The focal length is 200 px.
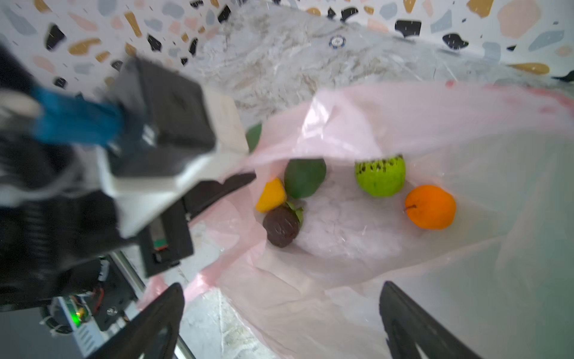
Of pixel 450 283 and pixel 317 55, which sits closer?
pixel 450 283

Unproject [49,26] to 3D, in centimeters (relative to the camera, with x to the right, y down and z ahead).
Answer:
(-47.7, -29.0, 41.1)

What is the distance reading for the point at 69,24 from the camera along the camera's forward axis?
16.89 inches

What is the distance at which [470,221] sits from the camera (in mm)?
303

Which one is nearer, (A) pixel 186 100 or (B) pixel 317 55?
(A) pixel 186 100

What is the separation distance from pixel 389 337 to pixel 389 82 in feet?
1.494

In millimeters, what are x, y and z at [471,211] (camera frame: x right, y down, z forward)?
(290, 49, 308)

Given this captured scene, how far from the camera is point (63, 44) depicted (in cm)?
43.6

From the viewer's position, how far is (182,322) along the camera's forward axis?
33.4cm

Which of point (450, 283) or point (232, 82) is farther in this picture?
point (232, 82)

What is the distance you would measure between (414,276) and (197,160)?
0.340 m

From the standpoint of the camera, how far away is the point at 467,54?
417mm

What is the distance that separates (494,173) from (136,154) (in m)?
0.462

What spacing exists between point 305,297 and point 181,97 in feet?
1.038

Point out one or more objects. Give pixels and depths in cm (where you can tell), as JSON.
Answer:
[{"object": "green fruit", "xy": [380, 176], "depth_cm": 29.2}, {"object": "brown fruit", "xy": [281, 226], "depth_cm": 30.6}, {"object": "pink bag", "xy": [404, 124]}]

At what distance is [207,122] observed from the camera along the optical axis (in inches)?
3.14

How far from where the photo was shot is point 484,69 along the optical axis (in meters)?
0.390

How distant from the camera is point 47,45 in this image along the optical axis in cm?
42.0
